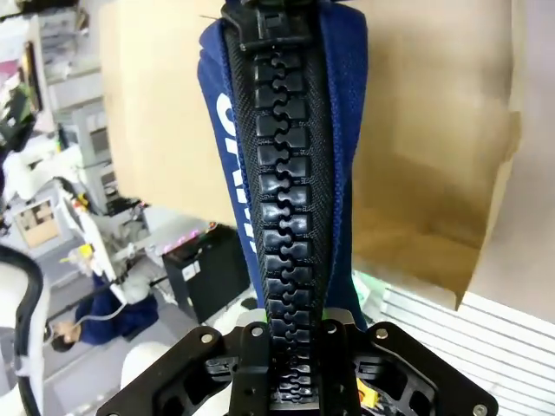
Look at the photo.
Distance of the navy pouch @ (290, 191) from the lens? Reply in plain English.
The camera is 8.1 cm from the navy pouch @ (290, 191).

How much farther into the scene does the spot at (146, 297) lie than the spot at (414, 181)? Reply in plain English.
Roughly 220.2 cm farther from the camera.

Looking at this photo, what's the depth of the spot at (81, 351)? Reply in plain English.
Depth: 285.0 cm.

